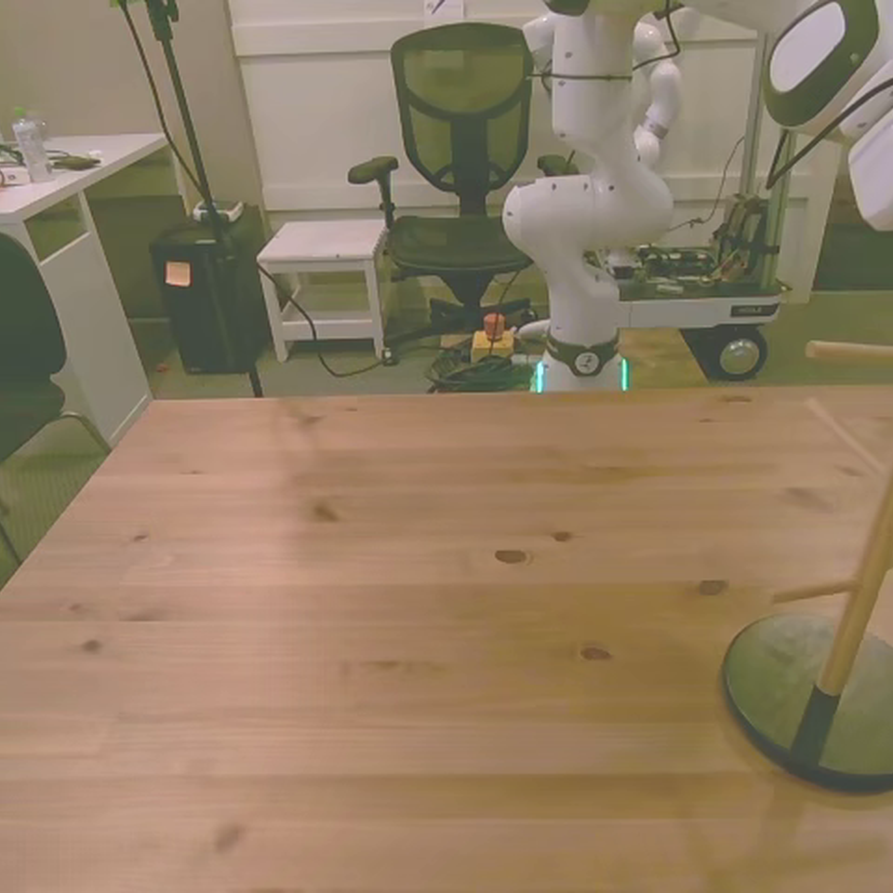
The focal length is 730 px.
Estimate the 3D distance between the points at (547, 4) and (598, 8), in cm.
5.9
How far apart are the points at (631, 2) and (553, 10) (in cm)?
9.1
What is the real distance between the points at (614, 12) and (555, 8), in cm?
7.4
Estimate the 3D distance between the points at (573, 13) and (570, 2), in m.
0.023
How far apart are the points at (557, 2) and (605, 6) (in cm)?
5.8
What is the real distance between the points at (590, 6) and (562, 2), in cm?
3.5
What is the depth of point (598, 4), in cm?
84.5
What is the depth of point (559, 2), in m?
0.838
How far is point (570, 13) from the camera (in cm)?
85.7
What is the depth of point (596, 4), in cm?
84.5
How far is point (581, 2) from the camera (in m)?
0.835
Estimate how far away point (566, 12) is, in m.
0.852
